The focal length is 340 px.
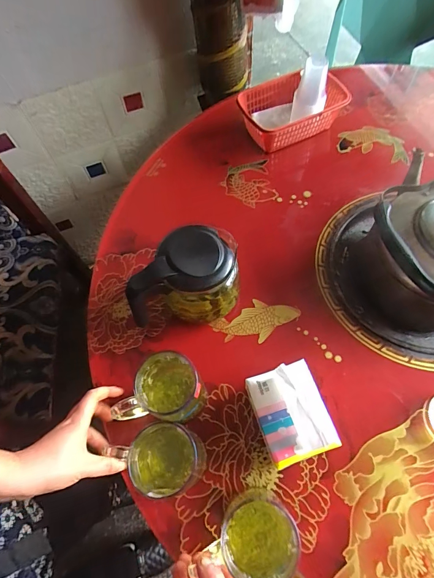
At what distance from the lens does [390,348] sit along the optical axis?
1.812 ft

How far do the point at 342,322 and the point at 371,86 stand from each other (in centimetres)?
68.9

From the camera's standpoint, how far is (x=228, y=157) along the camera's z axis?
2.534 ft

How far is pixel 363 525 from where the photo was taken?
17.66 inches

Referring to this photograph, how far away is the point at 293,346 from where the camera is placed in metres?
0.57

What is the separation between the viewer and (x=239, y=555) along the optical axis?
15.17 inches

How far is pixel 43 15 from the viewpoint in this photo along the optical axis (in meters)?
0.72

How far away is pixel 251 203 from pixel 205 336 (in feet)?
1.01

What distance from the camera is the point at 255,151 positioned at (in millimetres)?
772

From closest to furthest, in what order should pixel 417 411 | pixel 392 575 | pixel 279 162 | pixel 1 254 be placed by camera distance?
pixel 392 575
pixel 417 411
pixel 279 162
pixel 1 254

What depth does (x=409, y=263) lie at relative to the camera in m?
0.50

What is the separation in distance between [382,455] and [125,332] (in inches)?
17.11

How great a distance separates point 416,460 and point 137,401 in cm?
39.7

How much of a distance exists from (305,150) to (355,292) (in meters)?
0.38

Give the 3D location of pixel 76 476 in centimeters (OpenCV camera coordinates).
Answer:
(-15.2, 20.3, 37.0)

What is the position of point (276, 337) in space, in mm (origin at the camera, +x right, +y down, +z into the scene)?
(101, 81, 575)

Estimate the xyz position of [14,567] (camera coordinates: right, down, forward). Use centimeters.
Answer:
(-23.1, 31.8, 39.0)

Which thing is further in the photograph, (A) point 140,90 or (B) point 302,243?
(A) point 140,90

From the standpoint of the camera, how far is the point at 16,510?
20.76 inches

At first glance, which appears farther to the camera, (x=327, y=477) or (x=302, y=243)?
(x=302, y=243)

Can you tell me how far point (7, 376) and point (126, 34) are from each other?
0.87m

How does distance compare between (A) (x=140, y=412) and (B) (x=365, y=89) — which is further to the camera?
(B) (x=365, y=89)

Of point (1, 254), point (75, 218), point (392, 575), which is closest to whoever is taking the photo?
point (392, 575)
